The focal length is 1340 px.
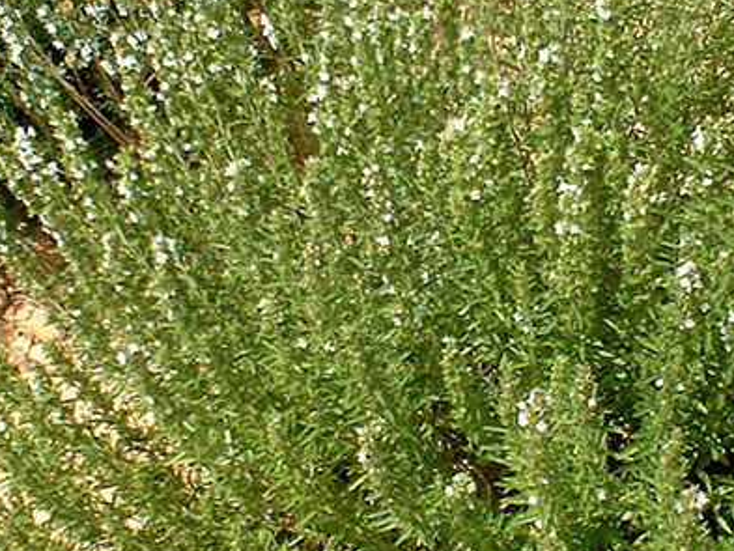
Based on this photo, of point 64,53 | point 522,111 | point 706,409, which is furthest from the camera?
point 64,53

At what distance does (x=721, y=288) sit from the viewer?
2.47m

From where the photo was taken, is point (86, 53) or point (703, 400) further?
point (86, 53)

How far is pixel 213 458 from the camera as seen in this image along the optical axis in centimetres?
271

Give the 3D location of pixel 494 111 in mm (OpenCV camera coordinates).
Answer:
(260, -336, 2726)

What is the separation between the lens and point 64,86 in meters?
3.76

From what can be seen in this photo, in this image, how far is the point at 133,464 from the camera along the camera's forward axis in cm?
292

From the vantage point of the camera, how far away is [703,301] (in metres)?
2.53

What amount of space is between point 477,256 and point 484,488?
0.61 metres

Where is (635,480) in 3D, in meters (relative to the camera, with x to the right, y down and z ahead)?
(0.56, 0.43, 2.74)

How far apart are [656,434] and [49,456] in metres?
1.24

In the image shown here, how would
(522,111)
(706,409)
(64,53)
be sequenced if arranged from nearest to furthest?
(706,409)
(522,111)
(64,53)

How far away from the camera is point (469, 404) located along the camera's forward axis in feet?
8.78

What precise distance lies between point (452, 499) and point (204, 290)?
856 millimetres

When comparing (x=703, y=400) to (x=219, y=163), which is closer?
(x=703, y=400)

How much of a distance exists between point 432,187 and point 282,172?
24.8 inches

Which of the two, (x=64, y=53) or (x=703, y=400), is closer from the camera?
(x=703, y=400)

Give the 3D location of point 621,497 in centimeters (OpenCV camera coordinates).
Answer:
(48, 42, 253)

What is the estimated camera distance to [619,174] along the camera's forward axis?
8.63ft

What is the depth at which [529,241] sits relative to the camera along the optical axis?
2907 mm

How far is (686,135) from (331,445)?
1092mm

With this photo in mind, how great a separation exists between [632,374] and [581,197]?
560mm

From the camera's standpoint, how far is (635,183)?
239cm
